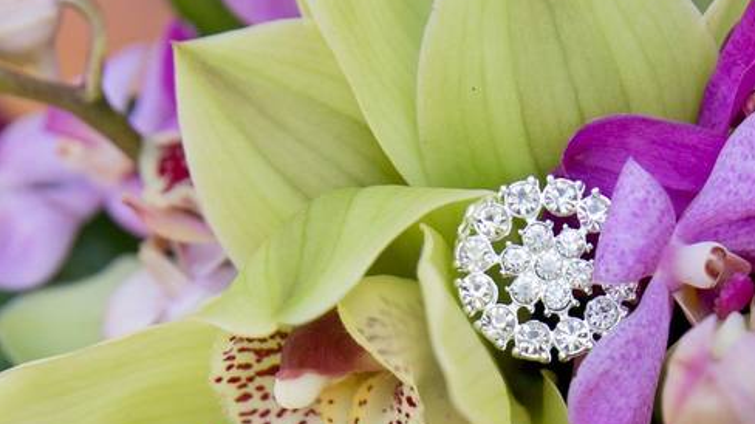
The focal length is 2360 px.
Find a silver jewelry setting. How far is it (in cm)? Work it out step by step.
Position in the image: (537, 270)
Edge pixels: (511, 183), (565, 359)
Apparent span = sqrt((565 - 511)^2 + (359 - 183)^2) = 184 px
True span: about 2.4 cm
Distance = focal length * true span / apparent span = 2360 * 2.4 / 184 = 30.8 cm
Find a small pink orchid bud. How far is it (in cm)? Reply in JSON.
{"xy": [735, 382], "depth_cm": 27.2}
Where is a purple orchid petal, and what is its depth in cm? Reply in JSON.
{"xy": [621, 384], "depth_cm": 30.1}
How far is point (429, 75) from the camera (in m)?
0.316
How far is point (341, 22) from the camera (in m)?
0.317
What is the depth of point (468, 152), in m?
0.324
